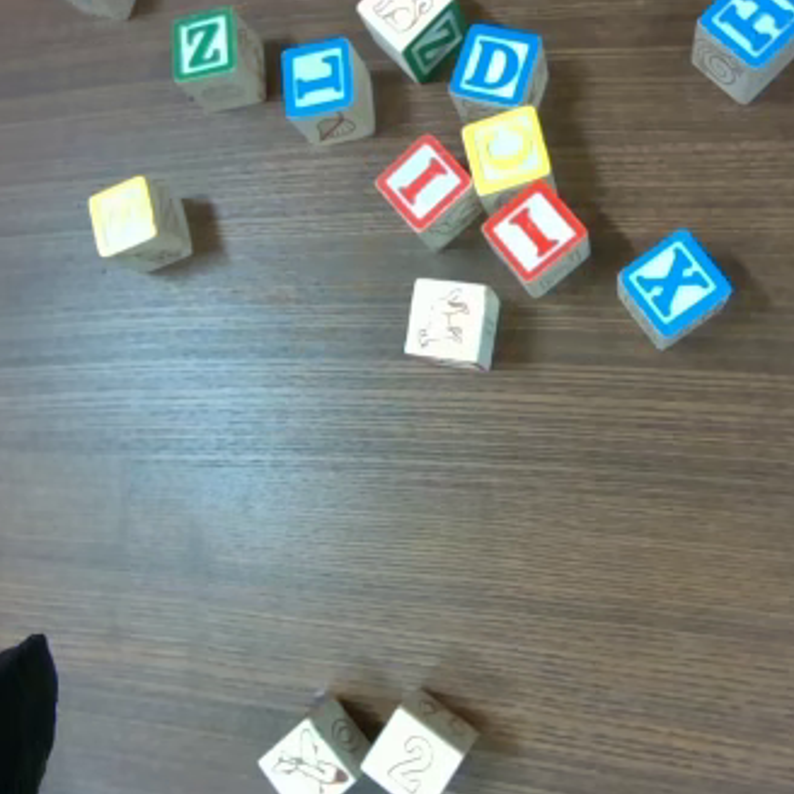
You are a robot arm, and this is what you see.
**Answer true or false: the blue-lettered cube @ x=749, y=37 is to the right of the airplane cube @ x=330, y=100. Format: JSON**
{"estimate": "true"}

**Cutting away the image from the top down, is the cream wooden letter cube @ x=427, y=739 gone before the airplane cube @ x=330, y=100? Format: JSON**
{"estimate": "no"}

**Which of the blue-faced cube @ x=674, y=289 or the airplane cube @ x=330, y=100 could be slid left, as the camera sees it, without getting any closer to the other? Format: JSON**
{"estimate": "the airplane cube"}

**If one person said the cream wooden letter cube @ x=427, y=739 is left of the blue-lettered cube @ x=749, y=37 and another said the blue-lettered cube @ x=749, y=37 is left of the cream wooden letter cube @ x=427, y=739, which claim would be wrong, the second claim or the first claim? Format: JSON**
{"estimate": "the second claim"}

